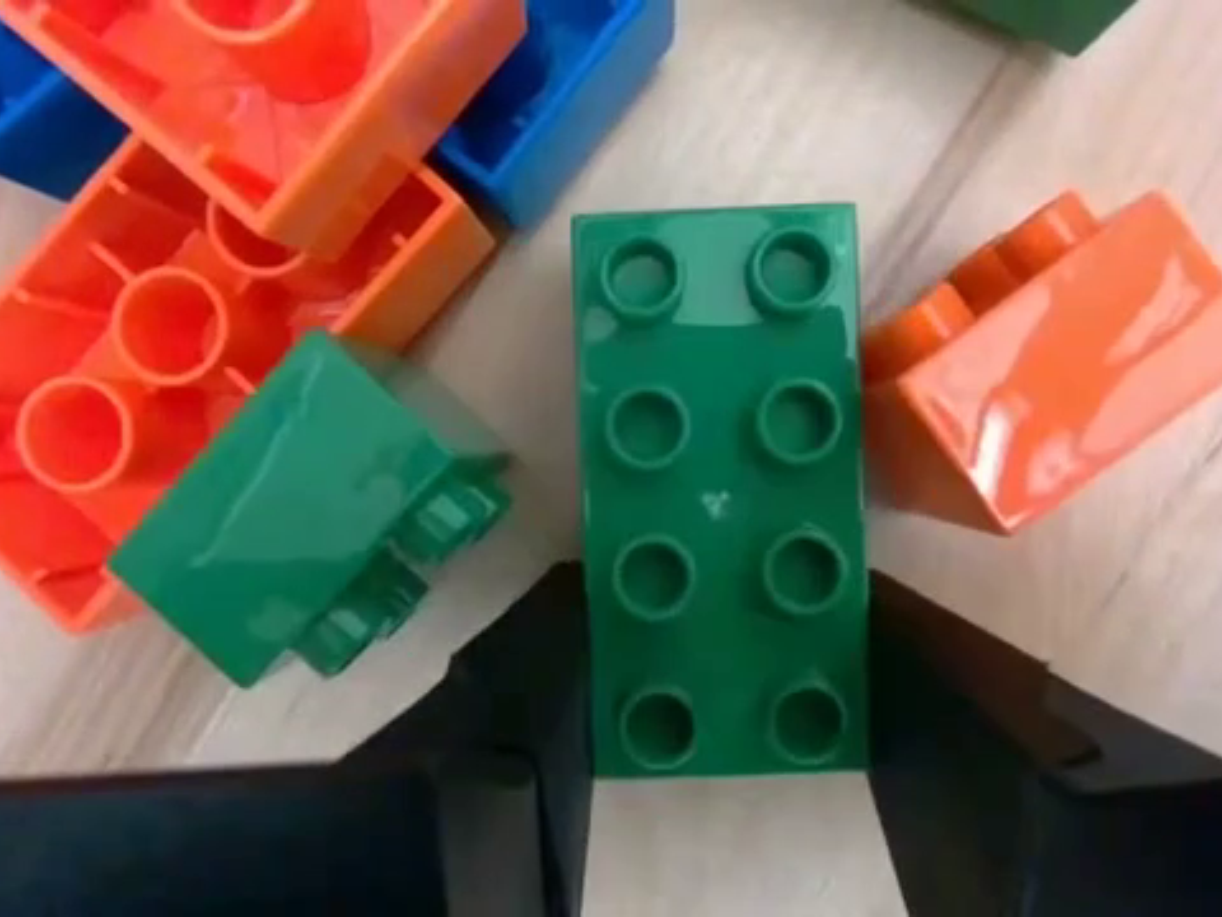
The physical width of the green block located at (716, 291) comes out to 1.2 inches.
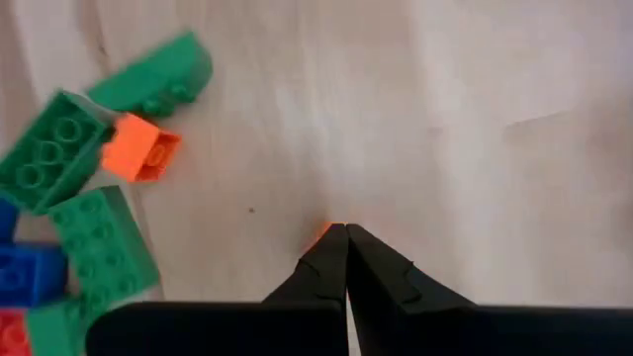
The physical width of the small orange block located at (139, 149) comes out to 1.2 inches.
